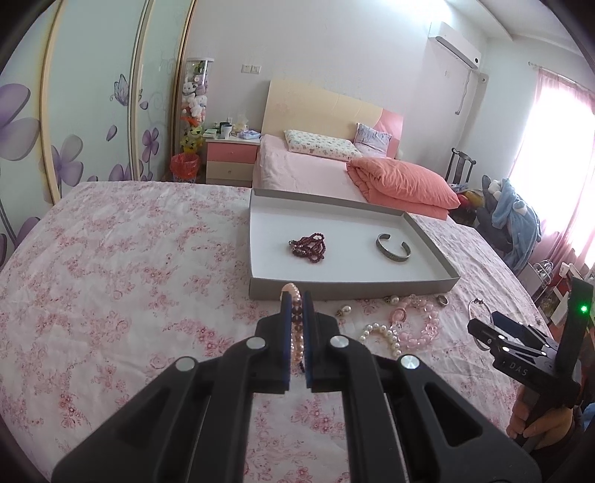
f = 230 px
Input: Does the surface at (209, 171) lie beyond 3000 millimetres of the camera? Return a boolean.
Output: false
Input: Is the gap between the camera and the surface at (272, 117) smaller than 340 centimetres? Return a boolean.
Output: true
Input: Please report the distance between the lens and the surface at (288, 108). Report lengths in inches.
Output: 73.4 inches
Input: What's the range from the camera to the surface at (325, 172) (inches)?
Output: 59.6 inches
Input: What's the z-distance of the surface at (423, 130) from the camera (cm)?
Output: 223.7 centimetres
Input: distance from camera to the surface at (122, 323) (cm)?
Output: 17.0 centimetres
